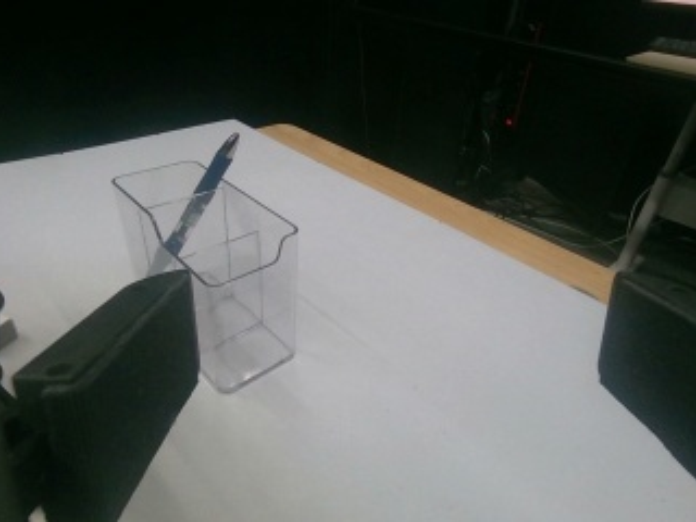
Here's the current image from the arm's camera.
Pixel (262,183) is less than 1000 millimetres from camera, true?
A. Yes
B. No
A. Yes
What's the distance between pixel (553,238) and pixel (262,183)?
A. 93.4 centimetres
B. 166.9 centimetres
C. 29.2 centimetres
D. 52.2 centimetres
B. 166.9 centimetres
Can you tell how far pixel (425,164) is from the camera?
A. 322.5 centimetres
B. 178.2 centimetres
B. 178.2 centimetres
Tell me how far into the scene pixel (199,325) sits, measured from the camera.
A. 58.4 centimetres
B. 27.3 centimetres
B. 27.3 centimetres
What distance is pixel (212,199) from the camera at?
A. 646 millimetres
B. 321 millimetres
B. 321 millimetres
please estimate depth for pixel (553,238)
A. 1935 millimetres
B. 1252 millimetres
A. 1935 millimetres
